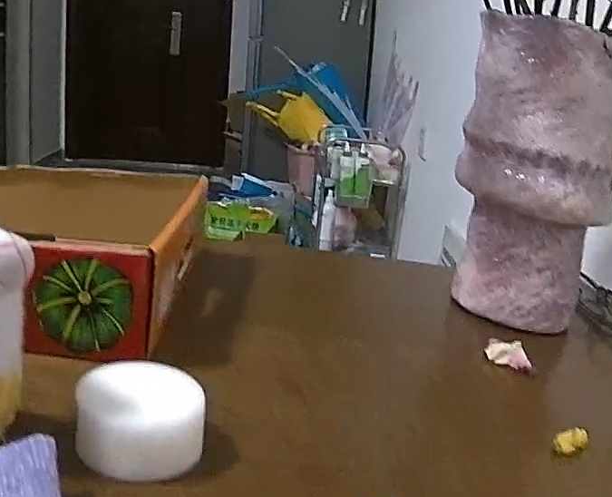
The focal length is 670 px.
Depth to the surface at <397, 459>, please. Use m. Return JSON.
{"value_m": 0.324}

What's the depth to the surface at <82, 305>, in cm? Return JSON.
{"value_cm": 36.0}

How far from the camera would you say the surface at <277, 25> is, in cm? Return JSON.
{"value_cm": 292.7}

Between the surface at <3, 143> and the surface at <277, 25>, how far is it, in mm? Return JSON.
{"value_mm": 1974}

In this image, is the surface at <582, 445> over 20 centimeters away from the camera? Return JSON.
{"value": true}

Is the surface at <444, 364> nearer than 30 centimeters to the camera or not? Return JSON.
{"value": false}

